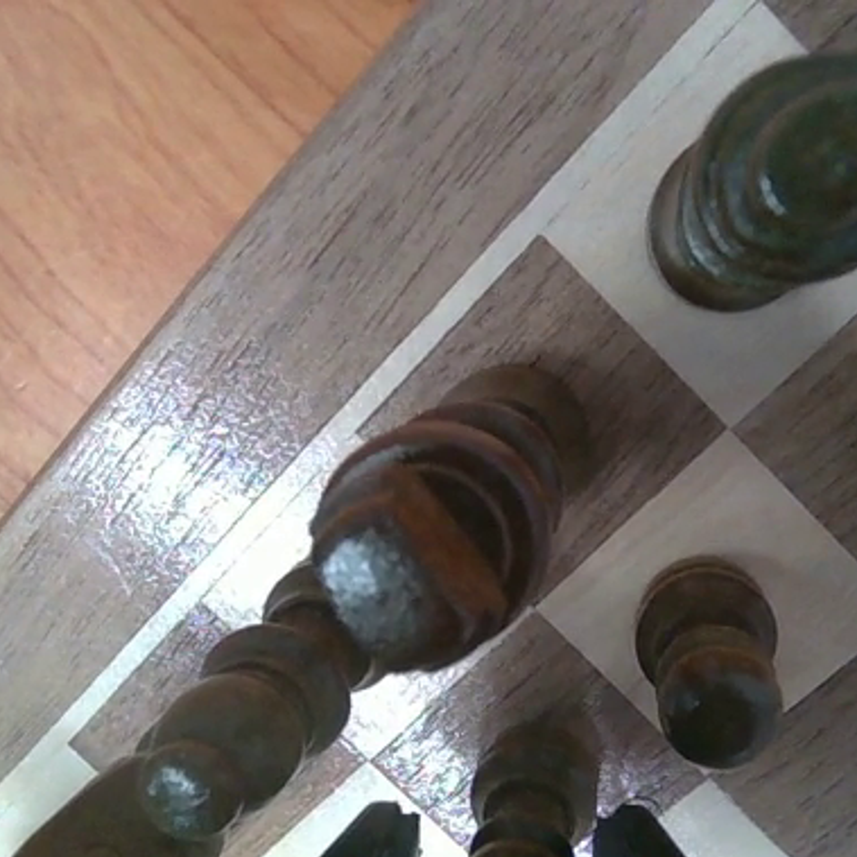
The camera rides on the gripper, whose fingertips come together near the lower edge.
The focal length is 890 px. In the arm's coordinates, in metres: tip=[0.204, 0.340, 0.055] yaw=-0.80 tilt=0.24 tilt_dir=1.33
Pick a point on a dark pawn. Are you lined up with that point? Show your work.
Dark pawn: at (530, 792)
Where the gripper would land: (512, 855)
Error right in the picture ≈ 0.001 m
Error up in the picture ≈ 0.004 m
Picture right, in the arm's axes = (cos(yaw), sin(yaw)) = (cos(-0.80), sin(-0.80)) = (0.697, -0.717)
Picture up, in the arm's axes = (-sin(yaw), cos(yaw)) = (0.717, 0.697)
Move = error right × picture right + error up × picture up = 0.001 × (0.697, -0.717) + 0.004 × (0.717, 0.697) = (0.004, 0.002) m
New position = tip + move = (0.204, 0.340) + (0.004, 0.002) = (0.208, 0.342) m
Distance to move = √(0.004² + 0.002²) = 0.004 m
Lined up (within 0.02 m)? 0.004 < 0.02, so yes
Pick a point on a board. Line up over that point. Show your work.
Board: at (120, 500)
Where the gripper would land: (512, 855)
Error right in the picture ≈ -0.051 m
Error up in the picture ≈ 0.033 m
Picture right, in the arm's axes = (cos(yaw), sin(yaw)) = (cos(-0.80), sin(-0.80)) = (0.697, -0.717)
Picture up, in the arm's axes = (-sin(yaw), cos(yaw)) = (0.717, 0.697)
Move = error right × picture right + error up × picture up = -0.051 × (0.697, -0.717) + 0.033 × (0.717, 0.697) = (-0.012, 0.060) m
New position = tip + move = (0.204, 0.340) + (-0.012, 0.060) = (0.192, 0.400) m
Distance to move = √((-0.012)² + 0.060²) = 0.061 m
Lined up to begin with (within 0.02 m)? 0.061 ≥ 0.02, so no
